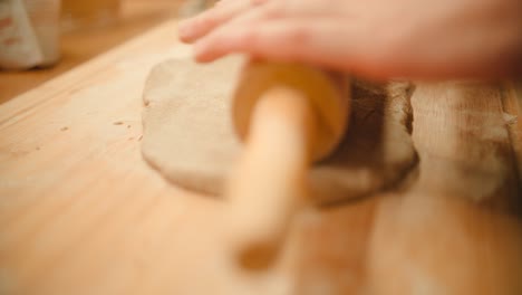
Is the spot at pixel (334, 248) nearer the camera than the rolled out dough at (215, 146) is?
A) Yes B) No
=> A
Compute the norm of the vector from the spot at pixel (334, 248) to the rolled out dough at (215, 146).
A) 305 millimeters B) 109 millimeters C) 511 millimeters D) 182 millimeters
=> B
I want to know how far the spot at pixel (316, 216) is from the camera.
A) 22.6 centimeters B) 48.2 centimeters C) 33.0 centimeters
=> C
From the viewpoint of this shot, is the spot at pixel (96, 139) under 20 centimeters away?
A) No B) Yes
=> A
